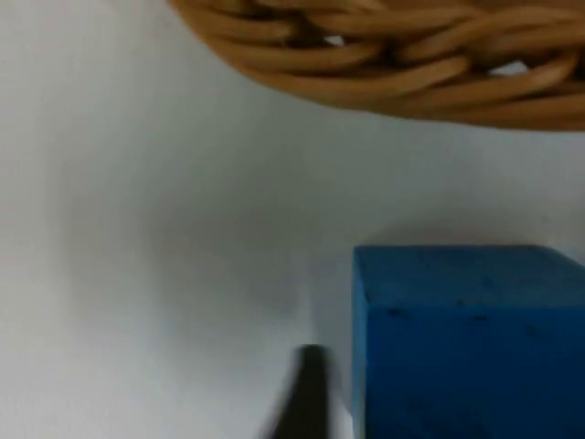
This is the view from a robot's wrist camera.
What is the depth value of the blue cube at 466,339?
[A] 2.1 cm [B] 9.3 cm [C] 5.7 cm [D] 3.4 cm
[B]
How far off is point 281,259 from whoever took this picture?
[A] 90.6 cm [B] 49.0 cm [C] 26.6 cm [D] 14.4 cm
[D]
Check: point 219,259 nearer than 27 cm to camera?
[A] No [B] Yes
[B]
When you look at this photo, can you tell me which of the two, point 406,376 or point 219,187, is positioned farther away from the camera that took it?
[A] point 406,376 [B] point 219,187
[B]
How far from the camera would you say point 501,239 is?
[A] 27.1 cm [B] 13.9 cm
[B]
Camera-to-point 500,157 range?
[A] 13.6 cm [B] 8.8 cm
[A]
